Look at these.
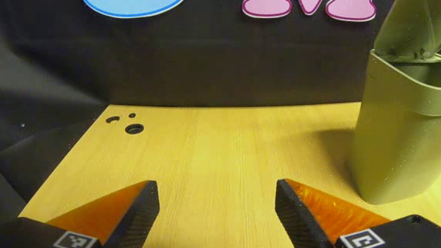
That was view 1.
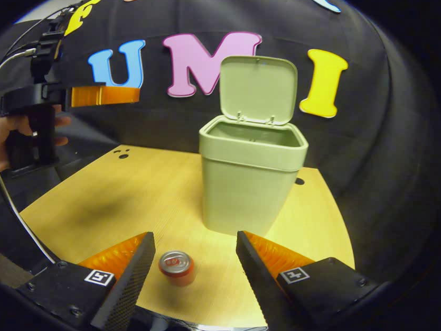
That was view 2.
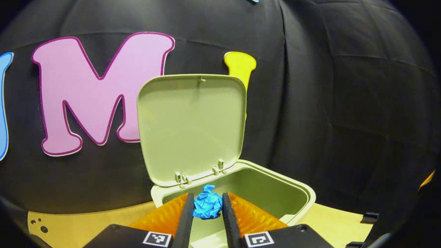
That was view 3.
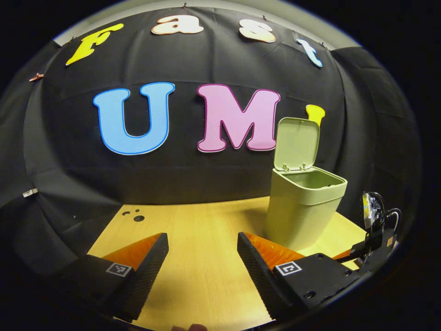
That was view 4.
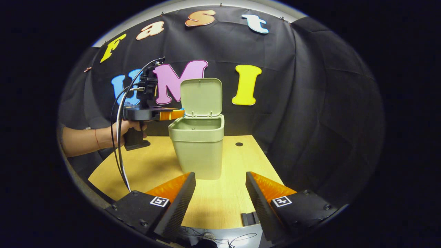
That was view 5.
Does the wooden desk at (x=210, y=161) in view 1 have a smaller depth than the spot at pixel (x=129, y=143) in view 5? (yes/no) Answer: No.
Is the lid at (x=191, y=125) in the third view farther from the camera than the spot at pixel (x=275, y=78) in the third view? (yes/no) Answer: No.
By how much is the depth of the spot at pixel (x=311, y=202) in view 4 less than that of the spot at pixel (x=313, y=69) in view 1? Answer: 31.4 cm.
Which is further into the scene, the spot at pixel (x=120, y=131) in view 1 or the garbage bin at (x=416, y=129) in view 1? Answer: The spot at pixel (x=120, y=131) in view 1.
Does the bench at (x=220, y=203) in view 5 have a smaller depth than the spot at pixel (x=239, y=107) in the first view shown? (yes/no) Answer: Yes.
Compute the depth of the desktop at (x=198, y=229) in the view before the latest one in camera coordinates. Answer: 52.6 cm.
